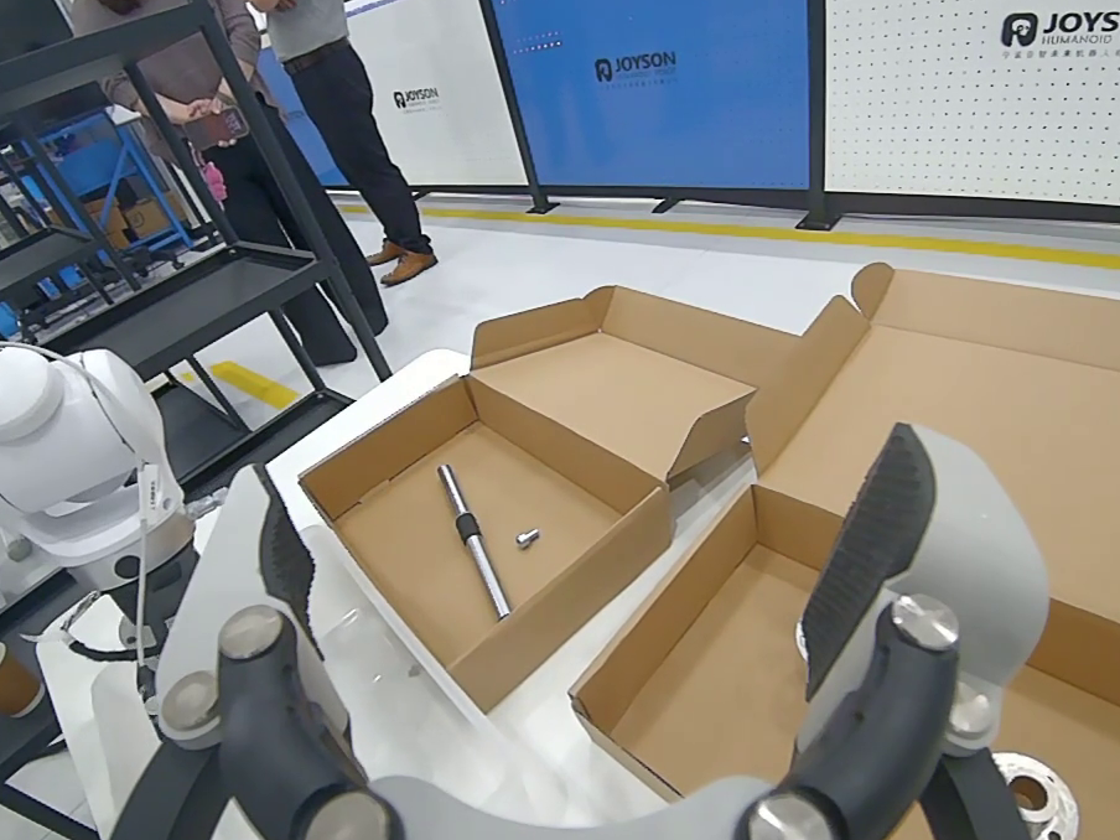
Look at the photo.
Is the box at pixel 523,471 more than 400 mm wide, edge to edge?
No

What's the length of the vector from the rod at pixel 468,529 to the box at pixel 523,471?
Approximately 86 mm

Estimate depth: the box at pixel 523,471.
Approximately 603 mm

